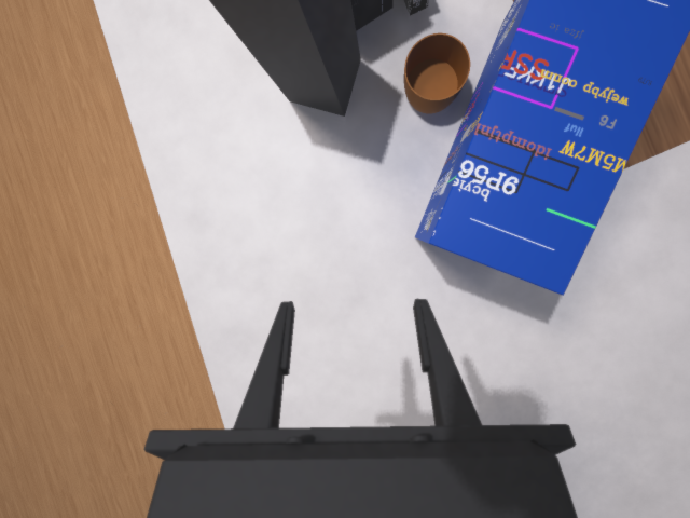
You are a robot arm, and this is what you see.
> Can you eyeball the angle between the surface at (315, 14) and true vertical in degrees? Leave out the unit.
0
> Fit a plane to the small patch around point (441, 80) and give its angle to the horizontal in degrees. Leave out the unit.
0
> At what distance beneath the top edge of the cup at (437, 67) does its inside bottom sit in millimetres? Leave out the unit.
44
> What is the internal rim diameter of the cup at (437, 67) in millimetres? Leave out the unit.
58
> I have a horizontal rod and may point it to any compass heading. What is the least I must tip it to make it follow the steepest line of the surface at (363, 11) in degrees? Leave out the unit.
90
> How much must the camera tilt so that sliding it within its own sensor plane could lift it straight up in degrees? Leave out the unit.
81
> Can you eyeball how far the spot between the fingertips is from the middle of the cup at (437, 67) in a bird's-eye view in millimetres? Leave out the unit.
188
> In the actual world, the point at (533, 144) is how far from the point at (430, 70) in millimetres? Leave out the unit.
183
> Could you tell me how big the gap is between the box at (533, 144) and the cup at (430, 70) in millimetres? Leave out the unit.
14
